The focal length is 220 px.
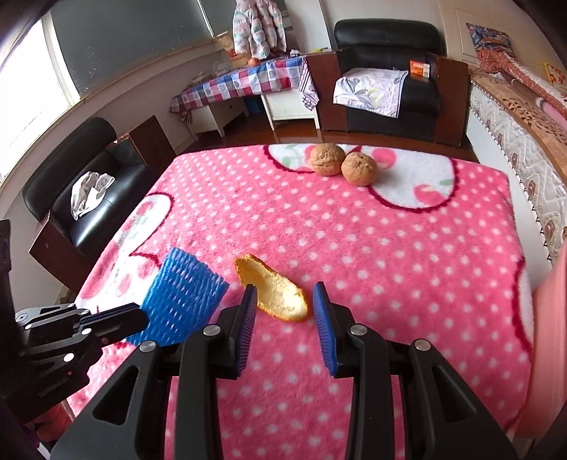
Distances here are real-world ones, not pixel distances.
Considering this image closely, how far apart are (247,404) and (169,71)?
2275mm

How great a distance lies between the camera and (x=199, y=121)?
170.0 cm

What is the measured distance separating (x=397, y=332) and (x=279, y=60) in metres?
1.510

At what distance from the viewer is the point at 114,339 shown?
0.325ft

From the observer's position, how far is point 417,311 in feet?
0.407

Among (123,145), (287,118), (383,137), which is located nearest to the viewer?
(123,145)

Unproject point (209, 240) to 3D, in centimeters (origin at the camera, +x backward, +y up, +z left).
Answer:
(-21.8, -0.7, 7.7)

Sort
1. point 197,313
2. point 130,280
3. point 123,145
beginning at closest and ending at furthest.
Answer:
1. point 197,313
2. point 130,280
3. point 123,145

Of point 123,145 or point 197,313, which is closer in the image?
point 197,313

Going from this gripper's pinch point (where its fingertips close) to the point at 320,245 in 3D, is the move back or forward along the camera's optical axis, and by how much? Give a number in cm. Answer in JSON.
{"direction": "forward", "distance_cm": 5.2}

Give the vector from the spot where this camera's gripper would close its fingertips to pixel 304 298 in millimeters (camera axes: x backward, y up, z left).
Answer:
(-11, -7, -12)

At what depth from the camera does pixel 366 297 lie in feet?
0.470

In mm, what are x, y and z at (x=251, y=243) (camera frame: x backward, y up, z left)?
(-201, -10, 30)

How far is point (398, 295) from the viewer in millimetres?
136

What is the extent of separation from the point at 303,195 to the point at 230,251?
0.094 metres

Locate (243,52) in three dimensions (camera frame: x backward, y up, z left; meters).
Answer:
(-1.176, 1.339, 0.304)

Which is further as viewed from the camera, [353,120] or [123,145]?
[353,120]

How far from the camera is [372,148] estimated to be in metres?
0.228

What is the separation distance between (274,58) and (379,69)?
2.430 feet

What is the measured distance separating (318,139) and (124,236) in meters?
1.263

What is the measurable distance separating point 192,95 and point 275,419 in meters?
2.001

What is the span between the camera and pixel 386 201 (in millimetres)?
191

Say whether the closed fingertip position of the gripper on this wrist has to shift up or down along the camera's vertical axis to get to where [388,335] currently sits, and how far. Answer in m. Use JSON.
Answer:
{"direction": "down", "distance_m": 0.031}

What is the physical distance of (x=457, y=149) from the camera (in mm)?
907

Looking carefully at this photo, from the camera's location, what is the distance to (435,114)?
2.769ft

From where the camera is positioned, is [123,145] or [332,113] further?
[332,113]

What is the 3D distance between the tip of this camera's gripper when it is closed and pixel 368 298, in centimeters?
6.1
